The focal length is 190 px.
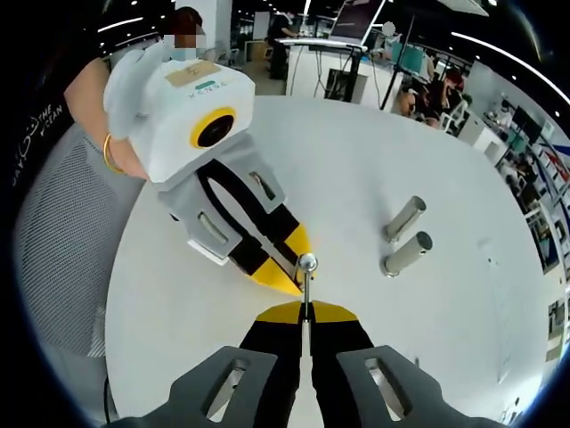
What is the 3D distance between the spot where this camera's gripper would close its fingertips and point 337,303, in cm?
5.3

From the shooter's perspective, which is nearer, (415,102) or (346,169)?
(346,169)

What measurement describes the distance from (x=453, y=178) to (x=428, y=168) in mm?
84

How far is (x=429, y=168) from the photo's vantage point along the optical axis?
31.6 cm

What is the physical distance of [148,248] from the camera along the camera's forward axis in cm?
16.6

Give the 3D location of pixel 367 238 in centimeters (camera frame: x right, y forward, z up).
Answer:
(8.0, 20.6, -2.4)

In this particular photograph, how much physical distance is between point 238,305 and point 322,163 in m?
0.219

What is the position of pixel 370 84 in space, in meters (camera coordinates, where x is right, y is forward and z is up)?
(0.731, 1.460, 1.347)

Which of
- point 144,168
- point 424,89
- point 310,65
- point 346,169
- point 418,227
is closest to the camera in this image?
point 144,168

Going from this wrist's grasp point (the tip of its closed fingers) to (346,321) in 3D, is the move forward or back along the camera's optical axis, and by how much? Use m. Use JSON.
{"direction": "back", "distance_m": 0.048}

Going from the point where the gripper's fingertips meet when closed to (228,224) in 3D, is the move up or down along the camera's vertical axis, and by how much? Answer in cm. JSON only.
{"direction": "up", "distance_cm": 5.7}

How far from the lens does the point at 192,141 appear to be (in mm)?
72

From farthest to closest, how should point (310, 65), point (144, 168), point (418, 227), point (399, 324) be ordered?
1. point (310, 65)
2. point (418, 227)
3. point (399, 324)
4. point (144, 168)

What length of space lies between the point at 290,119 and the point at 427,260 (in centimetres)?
34.2

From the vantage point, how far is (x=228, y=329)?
0.452 feet

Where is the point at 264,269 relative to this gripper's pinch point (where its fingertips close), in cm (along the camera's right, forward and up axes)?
(-2.7, 0.2, 2.5)

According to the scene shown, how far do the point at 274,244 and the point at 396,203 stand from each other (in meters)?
0.192

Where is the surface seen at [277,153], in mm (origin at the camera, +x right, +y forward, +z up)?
(-31, 274, 96)

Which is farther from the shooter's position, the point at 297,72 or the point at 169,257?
the point at 297,72

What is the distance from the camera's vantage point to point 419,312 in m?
0.158

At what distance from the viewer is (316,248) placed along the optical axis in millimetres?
193

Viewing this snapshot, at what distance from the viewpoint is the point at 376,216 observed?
226 millimetres

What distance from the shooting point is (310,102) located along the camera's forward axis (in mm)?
415

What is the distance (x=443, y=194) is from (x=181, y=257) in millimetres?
419

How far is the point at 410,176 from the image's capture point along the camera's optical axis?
0.285 metres

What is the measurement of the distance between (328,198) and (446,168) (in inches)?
13.40

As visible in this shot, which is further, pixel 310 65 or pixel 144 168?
pixel 310 65
